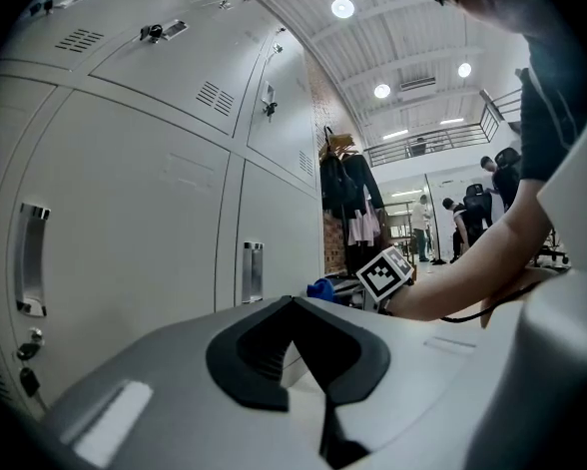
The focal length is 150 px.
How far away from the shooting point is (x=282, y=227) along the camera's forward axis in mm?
306

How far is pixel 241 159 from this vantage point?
0.770 ft

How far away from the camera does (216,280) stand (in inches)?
7.38

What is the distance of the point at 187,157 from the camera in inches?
6.35

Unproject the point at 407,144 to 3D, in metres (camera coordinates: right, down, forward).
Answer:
(2.993, -2.327, 2.978)

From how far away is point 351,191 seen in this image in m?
1.077

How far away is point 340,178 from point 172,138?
1090mm

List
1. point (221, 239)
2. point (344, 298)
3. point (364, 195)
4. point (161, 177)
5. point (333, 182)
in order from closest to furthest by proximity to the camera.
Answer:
point (161, 177) → point (221, 239) → point (344, 298) → point (333, 182) → point (364, 195)

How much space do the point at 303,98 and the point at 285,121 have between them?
27.1 cm

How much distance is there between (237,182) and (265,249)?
0.125 m

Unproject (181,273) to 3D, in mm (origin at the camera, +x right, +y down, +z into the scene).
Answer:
(-132, 48, 152)

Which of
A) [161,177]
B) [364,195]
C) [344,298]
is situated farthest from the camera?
[364,195]

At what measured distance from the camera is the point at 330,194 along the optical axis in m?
1.066

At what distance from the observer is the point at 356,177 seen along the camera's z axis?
4.022ft

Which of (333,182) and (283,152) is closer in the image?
(283,152)

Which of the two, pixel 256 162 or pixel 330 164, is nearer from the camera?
pixel 256 162

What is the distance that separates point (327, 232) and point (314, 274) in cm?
84.3

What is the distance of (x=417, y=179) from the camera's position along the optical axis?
275.0cm

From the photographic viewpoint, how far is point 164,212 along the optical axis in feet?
0.462

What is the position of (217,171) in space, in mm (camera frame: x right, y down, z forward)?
(-114, -94, 198)

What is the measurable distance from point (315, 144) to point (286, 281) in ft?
1.571

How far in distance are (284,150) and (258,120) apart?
93 millimetres

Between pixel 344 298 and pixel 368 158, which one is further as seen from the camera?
pixel 368 158
